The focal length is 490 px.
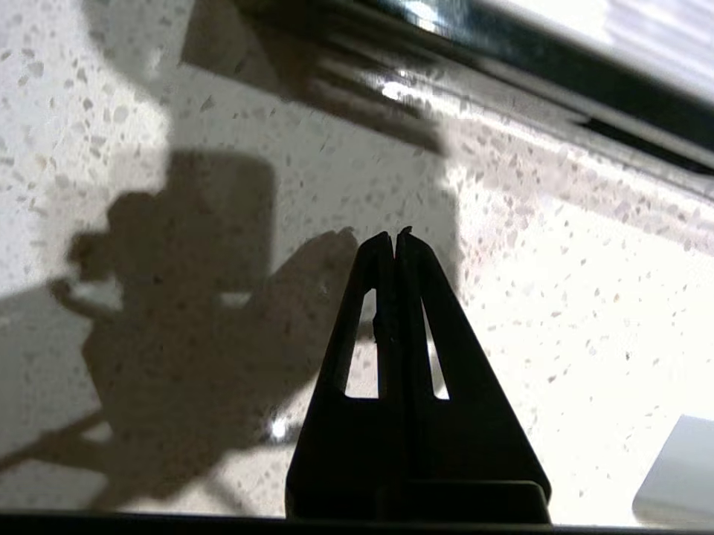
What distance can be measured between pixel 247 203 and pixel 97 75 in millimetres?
59

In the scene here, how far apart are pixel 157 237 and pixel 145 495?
106mm

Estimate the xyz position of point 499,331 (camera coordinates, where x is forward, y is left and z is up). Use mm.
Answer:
(185, -54, -24)

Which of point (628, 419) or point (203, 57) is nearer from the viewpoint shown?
point (203, 57)

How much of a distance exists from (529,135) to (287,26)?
85 millimetres

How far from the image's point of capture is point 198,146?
0.16 metres

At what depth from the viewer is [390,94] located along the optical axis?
15.4 cm

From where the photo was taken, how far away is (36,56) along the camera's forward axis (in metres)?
0.14

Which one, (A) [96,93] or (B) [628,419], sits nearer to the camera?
(A) [96,93]

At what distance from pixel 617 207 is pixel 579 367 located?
6.5cm

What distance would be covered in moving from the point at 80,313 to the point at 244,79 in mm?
99

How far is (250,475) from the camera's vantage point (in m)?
0.20

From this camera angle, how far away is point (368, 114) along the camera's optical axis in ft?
0.51

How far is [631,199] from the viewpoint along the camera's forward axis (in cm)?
17.2

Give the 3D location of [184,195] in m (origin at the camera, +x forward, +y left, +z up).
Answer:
(0.160, 0.058, 0.024)

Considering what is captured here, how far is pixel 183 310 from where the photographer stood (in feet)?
0.56

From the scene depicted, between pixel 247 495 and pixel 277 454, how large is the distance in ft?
0.08

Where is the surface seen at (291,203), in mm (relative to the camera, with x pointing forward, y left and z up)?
(165, 23, 22)

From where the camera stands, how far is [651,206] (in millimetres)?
173

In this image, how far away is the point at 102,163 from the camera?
154mm
